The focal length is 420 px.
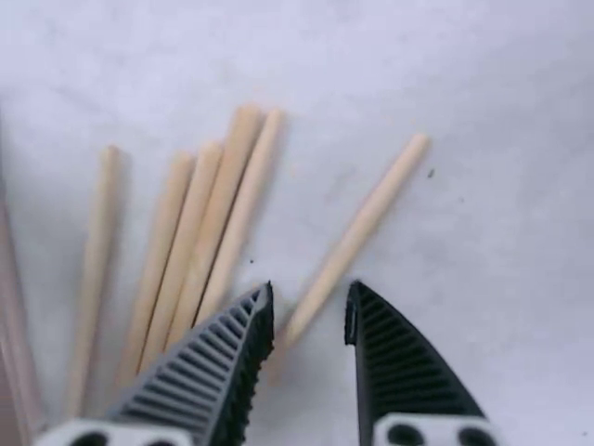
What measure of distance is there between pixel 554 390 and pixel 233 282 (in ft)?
0.364

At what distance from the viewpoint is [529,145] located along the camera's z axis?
4.25 inches

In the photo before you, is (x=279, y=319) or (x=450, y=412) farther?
(x=279, y=319)

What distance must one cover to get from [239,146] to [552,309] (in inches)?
4.08

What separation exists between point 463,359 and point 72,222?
12.7 centimetres

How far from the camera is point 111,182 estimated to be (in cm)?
11.7

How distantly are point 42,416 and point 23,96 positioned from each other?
115 mm

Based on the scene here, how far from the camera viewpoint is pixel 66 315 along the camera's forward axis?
0.445 ft

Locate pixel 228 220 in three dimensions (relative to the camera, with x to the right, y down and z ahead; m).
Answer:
(-0.020, -0.001, 0.121)

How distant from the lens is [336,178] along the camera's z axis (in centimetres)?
11.4

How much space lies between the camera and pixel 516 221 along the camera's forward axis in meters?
0.116

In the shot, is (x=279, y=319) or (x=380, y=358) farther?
(x=279, y=319)

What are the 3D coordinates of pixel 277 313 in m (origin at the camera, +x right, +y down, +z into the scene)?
(-0.006, 0.028, 0.132)

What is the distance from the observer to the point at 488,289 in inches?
4.90

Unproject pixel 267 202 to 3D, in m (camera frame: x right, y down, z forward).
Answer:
(-0.008, -0.006, 0.117)

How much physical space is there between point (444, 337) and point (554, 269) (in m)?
0.037

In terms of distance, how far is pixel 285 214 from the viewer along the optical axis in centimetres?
11.9

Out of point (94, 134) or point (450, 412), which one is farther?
point (94, 134)

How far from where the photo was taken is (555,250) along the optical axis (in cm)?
11.9

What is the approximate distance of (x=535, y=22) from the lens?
0.098m

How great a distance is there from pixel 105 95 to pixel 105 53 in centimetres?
1.0
